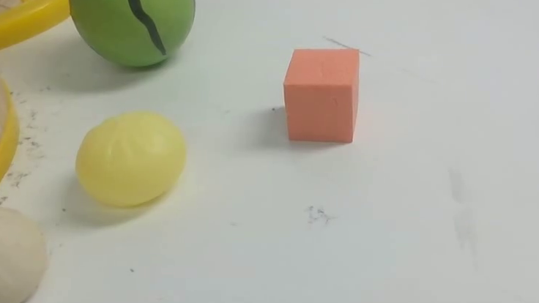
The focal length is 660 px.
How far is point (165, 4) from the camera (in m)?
0.376
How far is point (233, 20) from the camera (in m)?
0.450
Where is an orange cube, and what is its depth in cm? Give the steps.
Position in the image: (323, 72)
Opposite edges: (318, 141), (322, 49)
Span in the image = √((322 − 318)² + (141 − 49)²) = 92 px
True span ≈ 4.6 cm
Distance from the camera = focal length × true span ÷ span in the image = 660 × 4.6 ÷ 92 = 33.0 cm
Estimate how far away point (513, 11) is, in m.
0.402
